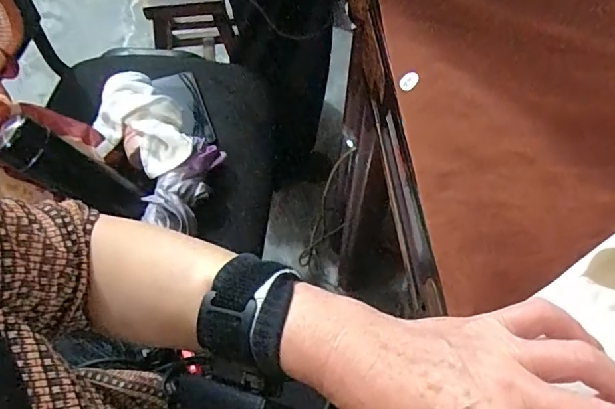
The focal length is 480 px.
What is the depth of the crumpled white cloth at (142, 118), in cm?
71.3
